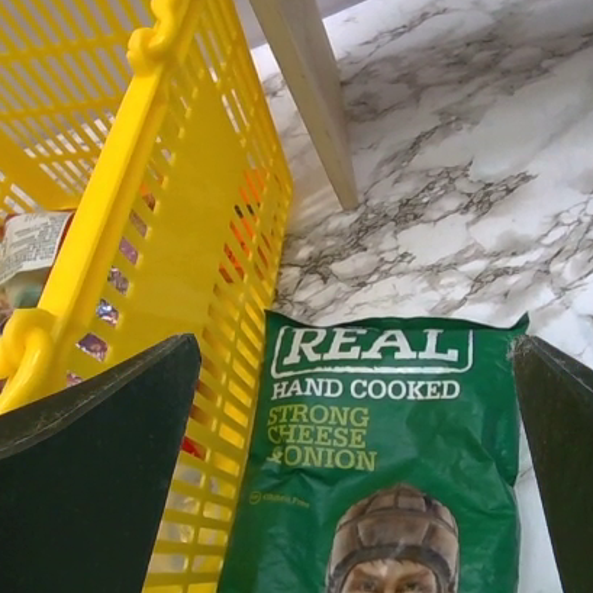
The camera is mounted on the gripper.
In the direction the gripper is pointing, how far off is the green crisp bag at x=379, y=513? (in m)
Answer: Still 0.021 metres.
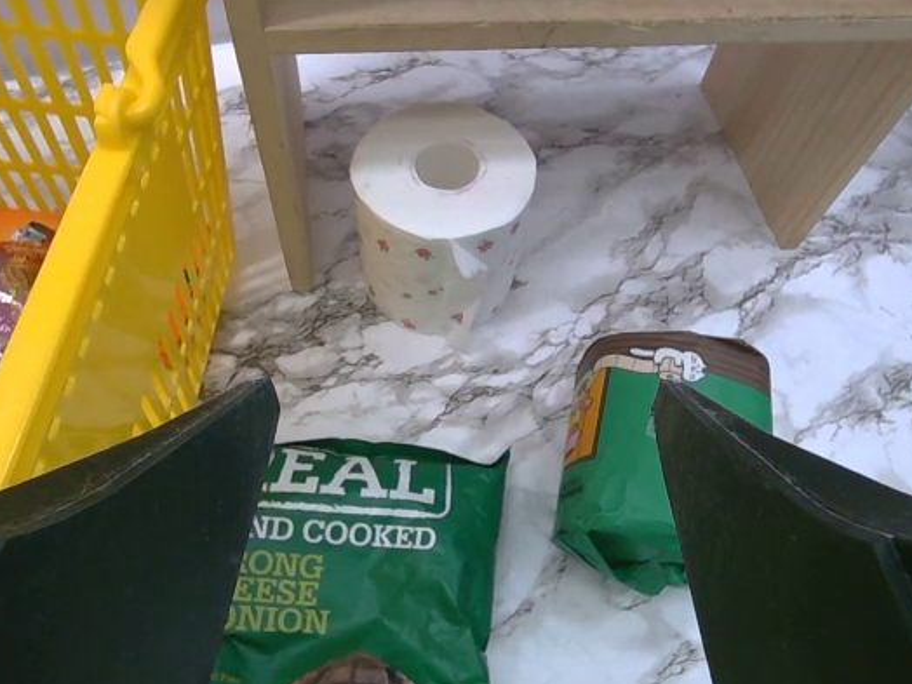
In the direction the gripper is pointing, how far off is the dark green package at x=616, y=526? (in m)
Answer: Still 0.050 metres.
